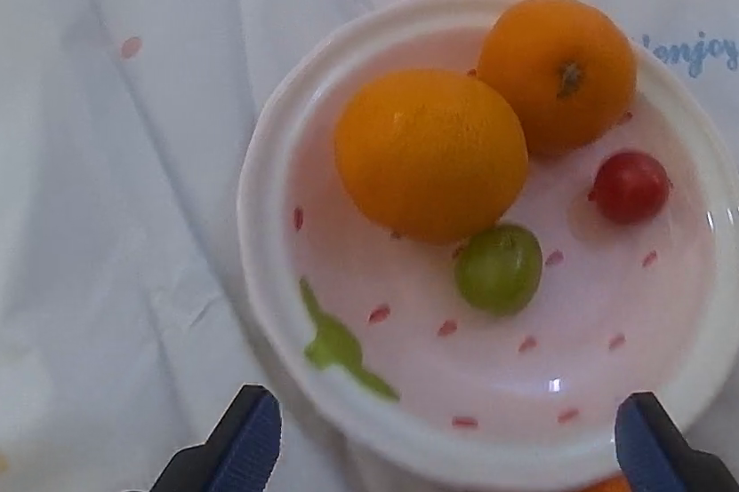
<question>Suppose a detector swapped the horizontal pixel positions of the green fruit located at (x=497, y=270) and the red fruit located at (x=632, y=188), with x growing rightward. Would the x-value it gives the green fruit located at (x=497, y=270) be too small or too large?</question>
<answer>Too large.</answer>
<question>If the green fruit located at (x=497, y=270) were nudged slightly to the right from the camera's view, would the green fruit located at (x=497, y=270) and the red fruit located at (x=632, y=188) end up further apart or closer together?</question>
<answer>Closer together.</answer>
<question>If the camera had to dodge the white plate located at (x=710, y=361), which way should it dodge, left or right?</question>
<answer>Left.</answer>
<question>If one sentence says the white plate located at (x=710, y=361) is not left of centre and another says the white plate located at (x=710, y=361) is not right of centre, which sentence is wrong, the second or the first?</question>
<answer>The second.</answer>
